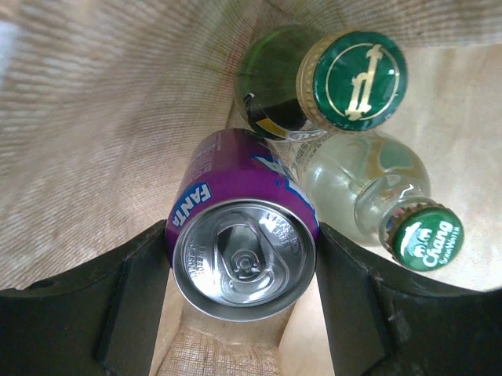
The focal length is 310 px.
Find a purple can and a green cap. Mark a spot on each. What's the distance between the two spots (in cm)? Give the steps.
Purple can: at (243, 227), depth ~ 11.6 cm
Green cap: at (427, 239), depth ~ 11.1 cm
Gap in the image plane ~ 6.7 cm
Depth gap = 11.6 - 11.1 = 0.5 cm
Straight-line distance = sqrt(gap in the image plane**2 + depth gap**2) = sqrt(6.7**2 + 0.5**2) = 6.7 cm
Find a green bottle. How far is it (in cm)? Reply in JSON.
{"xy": [306, 82], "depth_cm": 8.0}
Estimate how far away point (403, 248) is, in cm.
11.3
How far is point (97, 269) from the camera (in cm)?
8.7
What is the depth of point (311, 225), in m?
0.119
